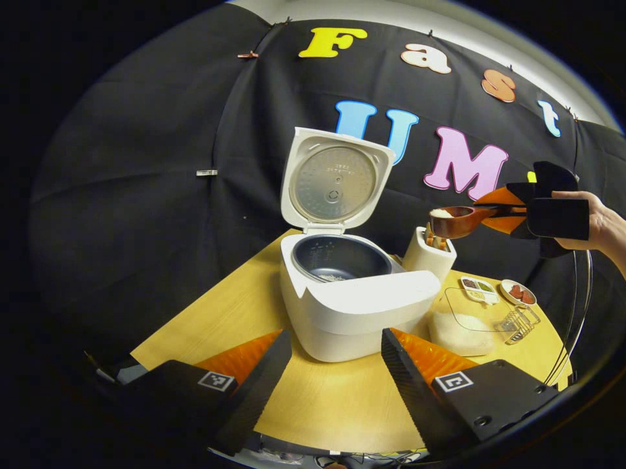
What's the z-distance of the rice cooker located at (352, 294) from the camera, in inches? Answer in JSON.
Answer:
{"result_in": 9.6}
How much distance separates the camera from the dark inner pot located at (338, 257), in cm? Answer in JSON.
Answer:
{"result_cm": 51.9}
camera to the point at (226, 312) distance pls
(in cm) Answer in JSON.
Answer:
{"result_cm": 38.8}
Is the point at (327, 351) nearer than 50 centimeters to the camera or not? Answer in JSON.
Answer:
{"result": true}
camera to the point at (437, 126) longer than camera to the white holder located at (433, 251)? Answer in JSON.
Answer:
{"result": true}
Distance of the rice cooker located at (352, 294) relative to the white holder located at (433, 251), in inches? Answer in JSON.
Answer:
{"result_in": 14.0}
